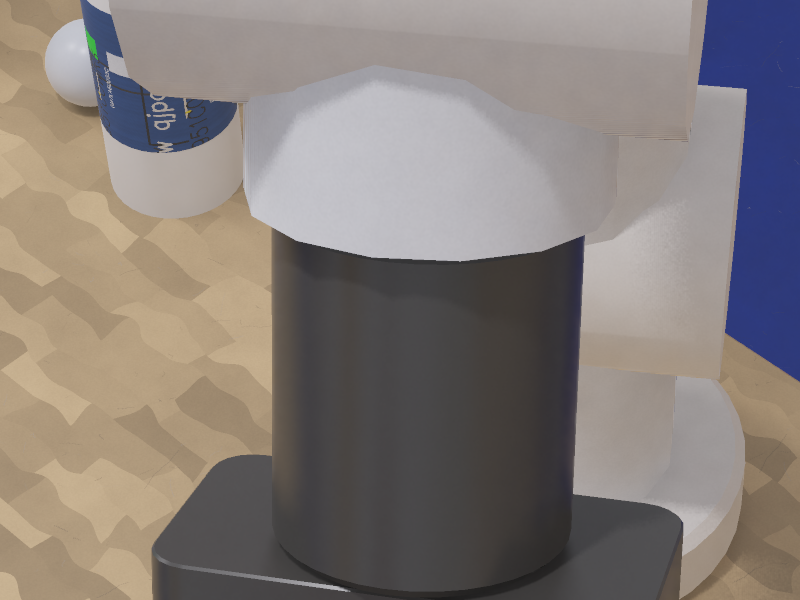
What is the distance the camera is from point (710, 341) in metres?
0.852

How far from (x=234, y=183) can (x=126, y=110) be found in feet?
0.232

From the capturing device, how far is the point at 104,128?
3.617ft

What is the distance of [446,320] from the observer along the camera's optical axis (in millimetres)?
512

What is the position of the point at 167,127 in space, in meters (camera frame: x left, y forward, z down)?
(0.098, 1.079, -0.073)

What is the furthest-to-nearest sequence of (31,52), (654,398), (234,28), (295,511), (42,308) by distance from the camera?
(31,52), (42,308), (654,398), (295,511), (234,28)

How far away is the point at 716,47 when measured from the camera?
2.463 m

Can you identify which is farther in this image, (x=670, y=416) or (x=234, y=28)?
(x=670, y=416)

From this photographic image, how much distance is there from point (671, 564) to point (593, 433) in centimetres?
36.4

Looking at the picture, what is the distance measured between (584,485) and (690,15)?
1.610ft

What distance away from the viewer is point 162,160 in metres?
1.093

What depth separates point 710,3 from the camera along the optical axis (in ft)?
8.223

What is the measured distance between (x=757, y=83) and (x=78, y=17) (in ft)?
4.304

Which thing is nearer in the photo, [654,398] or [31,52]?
[654,398]

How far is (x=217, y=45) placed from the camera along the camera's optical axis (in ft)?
1.609

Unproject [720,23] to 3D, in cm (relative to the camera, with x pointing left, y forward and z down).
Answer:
(-31.1, 248.6, -26.8)

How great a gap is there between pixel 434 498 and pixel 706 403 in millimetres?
477

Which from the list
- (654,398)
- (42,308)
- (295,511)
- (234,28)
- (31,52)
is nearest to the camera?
(234,28)

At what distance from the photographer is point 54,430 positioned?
3.410ft

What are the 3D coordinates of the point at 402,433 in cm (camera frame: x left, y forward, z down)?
(-0.1, 52.1, 2.7)

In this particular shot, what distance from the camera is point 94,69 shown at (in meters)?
1.077

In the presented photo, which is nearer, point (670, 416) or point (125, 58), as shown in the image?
point (125, 58)

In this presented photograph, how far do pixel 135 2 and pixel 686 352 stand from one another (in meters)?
0.411
